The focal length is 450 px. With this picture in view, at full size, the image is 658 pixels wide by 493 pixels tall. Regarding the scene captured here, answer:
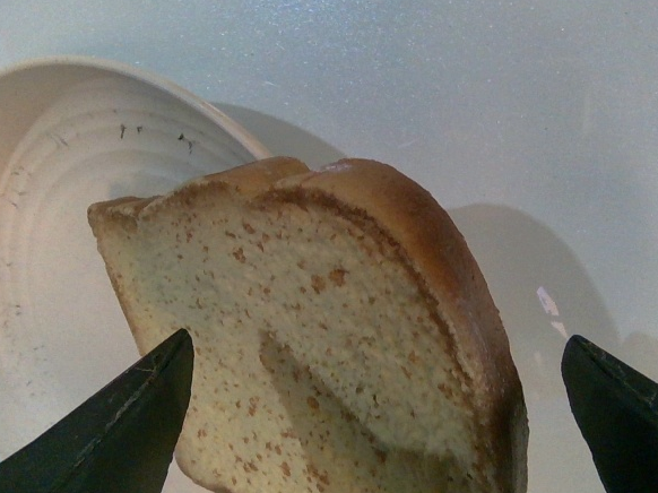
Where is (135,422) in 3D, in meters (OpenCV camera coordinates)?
(-0.033, 0.030, 0.076)

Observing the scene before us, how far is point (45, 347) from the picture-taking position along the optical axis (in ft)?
0.718

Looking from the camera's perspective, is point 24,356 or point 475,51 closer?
point 475,51

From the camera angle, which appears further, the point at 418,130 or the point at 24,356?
the point at 24,356

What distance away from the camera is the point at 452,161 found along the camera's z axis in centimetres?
13.7

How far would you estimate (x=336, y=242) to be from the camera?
87 millimetres

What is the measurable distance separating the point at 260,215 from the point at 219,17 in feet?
0.320

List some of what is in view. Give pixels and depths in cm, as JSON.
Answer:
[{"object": "bread", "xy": [317, 333], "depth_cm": 10.1}]

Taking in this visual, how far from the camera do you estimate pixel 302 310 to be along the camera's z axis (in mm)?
101

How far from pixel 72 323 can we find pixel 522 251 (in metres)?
0.199

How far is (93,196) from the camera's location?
19.1 cm

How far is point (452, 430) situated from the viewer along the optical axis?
8.3 centimetres

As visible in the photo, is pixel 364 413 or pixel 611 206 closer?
pixel 364 413

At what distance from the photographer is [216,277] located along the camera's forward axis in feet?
0.391

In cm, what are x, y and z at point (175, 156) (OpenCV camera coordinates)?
(-5.7, -3.4, 17.0)

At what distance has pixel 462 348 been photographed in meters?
0.076

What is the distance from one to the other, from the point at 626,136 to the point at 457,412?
0.089 metres

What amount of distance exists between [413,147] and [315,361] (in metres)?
0.074
